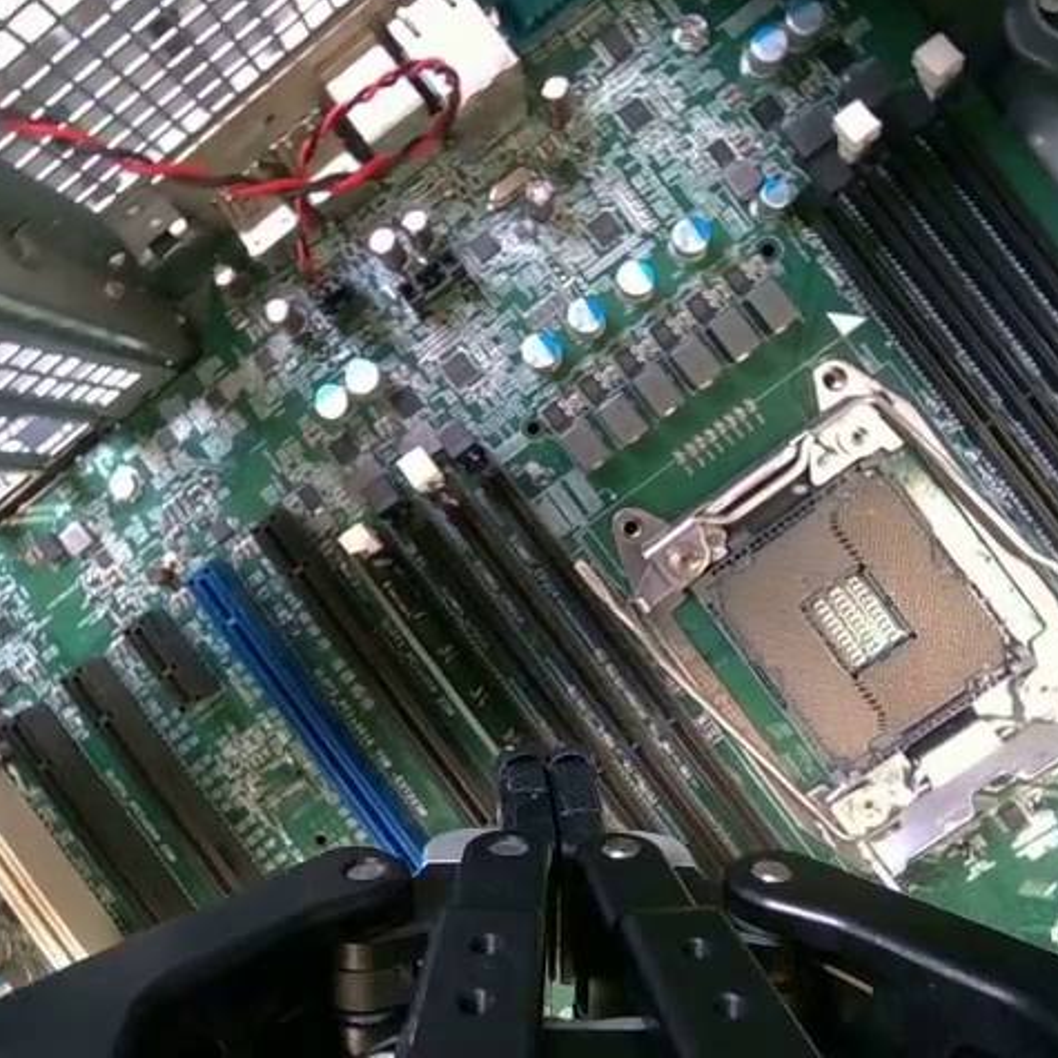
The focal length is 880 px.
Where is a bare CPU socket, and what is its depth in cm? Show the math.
Pixel: (872, 635)
Endpoints: (784, 517), (929, 720)
Apparent size = √((929 − 784)² + (720 − 517)²) = 249 px
Real size ≈ 5.6 cm
Distance from the camera = focal length × real size ÷ apparent size = 880 × 5.6 ÷ 249 = 19.8 cm
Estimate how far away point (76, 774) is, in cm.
21.5
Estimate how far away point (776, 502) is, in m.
0.198
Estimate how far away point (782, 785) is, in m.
0.200
